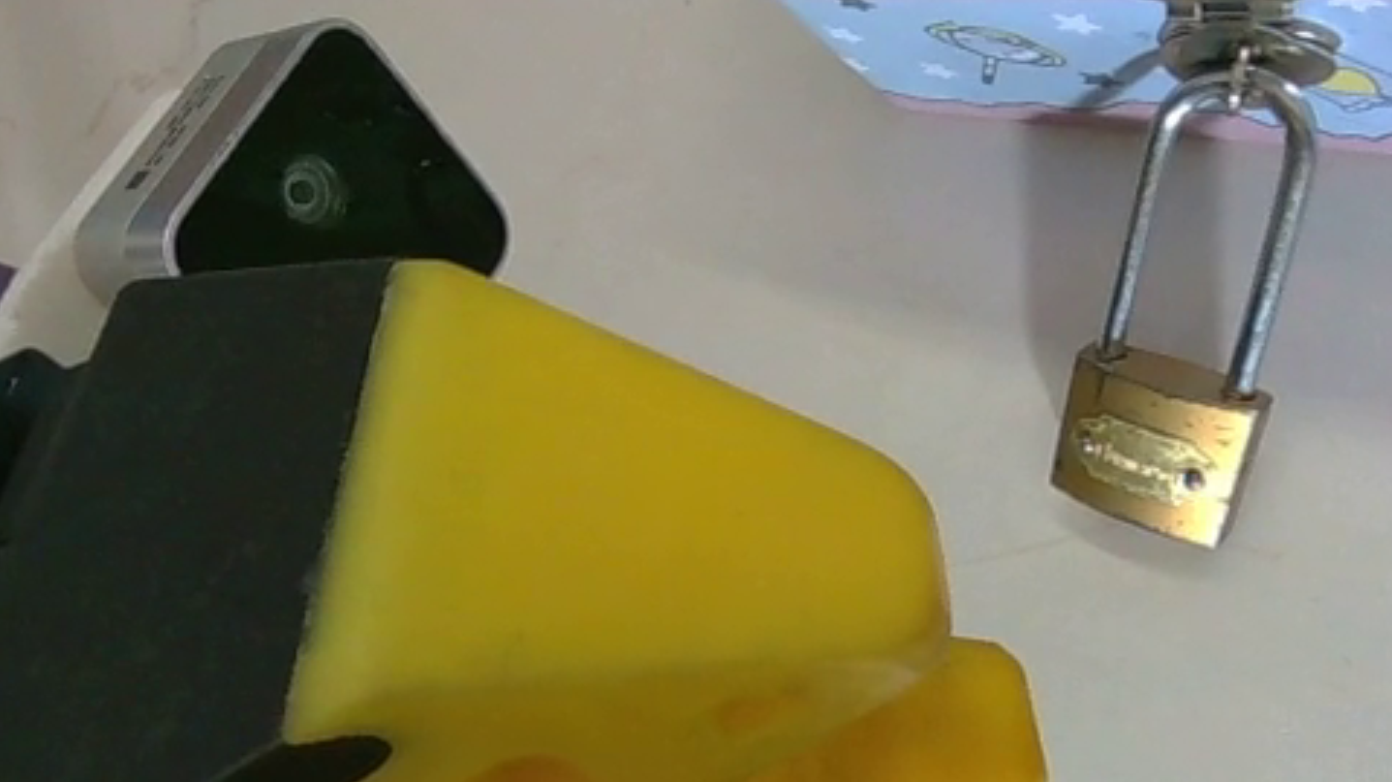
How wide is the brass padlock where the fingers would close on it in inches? ~0.9 inches.
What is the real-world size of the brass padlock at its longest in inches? ~2.8 inches.
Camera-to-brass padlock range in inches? ~7.2 inches.
